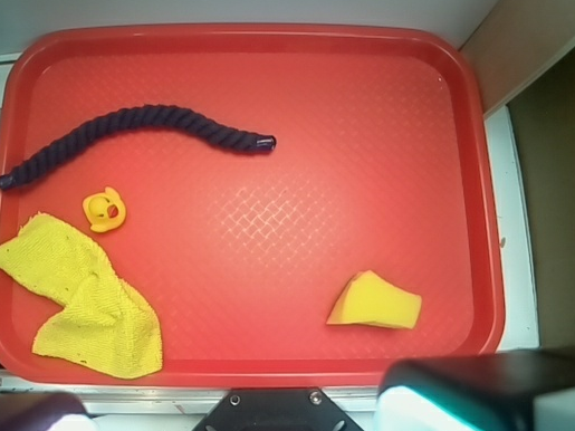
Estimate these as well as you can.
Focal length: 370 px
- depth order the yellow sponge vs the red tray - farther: the red tray
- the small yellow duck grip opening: 32 mm
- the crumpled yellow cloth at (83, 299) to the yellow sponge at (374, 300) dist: 222 mm
